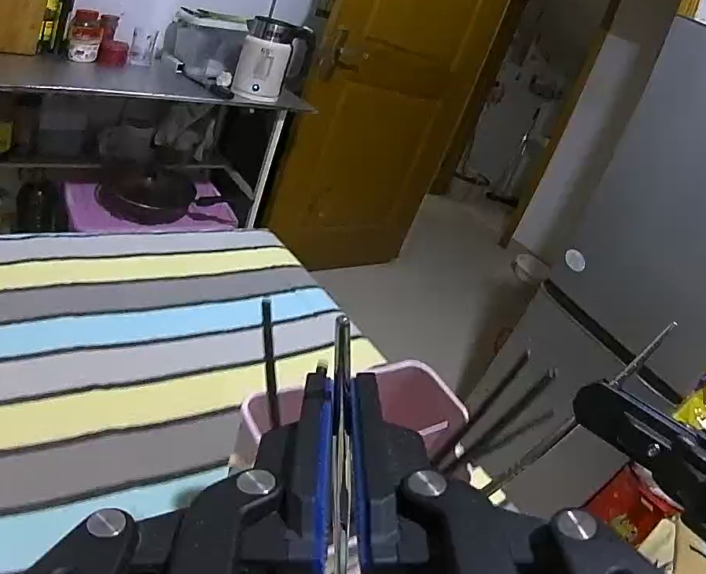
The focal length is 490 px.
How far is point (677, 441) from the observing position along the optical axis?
137 mm

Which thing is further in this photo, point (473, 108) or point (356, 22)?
point (473, 108)

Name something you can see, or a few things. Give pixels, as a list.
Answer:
- thin metal chopstick (340,350)

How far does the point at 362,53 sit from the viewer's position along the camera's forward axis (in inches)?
59.38

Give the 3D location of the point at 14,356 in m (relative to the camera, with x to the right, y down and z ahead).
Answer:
(-0.315, 0.069, 0.368)

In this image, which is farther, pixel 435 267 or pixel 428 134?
pixel 435 267

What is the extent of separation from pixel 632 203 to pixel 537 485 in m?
0.852

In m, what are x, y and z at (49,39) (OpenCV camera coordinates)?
(-0.926, -0.743, 1.117)

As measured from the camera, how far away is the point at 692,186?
870mm

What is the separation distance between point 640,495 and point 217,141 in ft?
6.001

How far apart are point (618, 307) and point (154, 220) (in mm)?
1282

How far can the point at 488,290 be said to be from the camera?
252.7cm

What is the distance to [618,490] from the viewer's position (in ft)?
3.776

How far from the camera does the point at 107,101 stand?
4.437 feet

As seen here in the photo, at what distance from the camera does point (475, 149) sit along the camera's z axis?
3.626 meters

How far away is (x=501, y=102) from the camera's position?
11.662ft

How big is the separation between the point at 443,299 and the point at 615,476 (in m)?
1.265

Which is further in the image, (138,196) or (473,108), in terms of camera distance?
(473,108)
